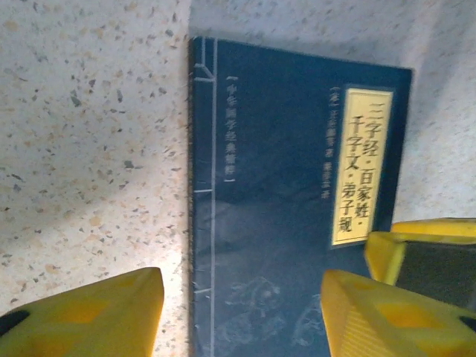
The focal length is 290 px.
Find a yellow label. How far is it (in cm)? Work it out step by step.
Location: (367, 107)
Edges: (354, 241), (369, 90)
Apparent size = sqrt((369 - 354)^2 + (241 - 90)^2) = 152 px
True size: about 9.1 cm
Distance from the camera = focal length * true size / apparent size = 290 * 9.1 / 152 = 17.4 cm
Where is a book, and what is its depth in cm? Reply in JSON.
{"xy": [298, 133], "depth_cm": 15.0}
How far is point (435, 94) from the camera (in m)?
0.23
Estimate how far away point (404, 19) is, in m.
0.20
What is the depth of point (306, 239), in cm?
16.3
